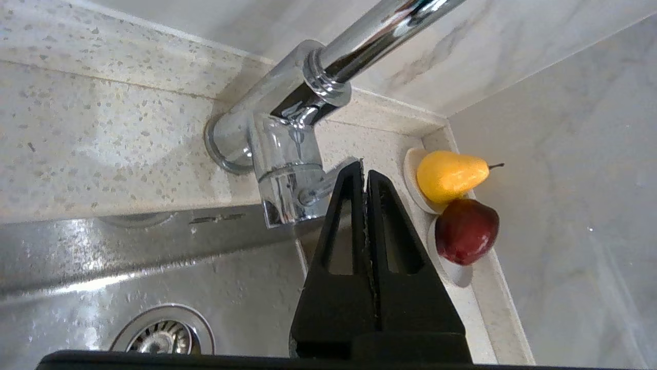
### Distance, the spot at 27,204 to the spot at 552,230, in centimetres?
about 52.1 cm

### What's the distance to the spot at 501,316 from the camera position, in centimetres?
about 45.5 cm

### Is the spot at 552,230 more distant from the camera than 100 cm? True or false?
false

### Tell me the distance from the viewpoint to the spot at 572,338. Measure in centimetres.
about 41.9 cm

